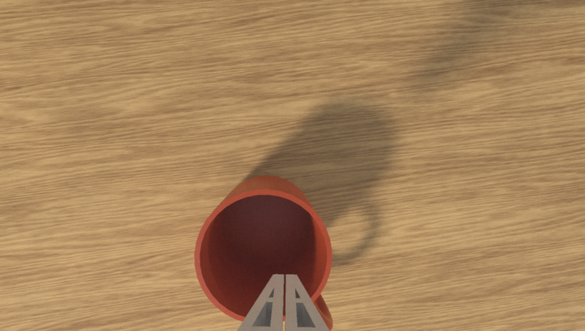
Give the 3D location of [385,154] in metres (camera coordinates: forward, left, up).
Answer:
(0.289, -0.078, 0.010)

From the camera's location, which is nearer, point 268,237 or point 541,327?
point 268,237

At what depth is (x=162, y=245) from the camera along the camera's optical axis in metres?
0.28

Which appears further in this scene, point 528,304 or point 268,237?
point 528,304

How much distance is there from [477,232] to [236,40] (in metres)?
0.26

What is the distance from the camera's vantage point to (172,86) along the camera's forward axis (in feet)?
0.90

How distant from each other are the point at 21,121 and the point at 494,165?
388mm

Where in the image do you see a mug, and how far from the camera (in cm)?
(262, 246), 28.2 cm

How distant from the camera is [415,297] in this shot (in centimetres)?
29.7

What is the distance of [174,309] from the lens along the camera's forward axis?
0.28 m

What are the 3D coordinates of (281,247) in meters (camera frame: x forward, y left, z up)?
(0.283, 0.009, -0.068)

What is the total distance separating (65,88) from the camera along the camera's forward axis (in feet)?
0.89

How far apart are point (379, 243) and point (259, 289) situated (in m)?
0.11

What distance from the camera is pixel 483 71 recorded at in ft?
0.95

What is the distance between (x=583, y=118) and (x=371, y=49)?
195mm

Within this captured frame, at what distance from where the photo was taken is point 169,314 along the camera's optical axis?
0.28 meters

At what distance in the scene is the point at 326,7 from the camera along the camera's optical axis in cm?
27.9

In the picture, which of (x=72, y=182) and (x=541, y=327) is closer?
(x=72, y=182)
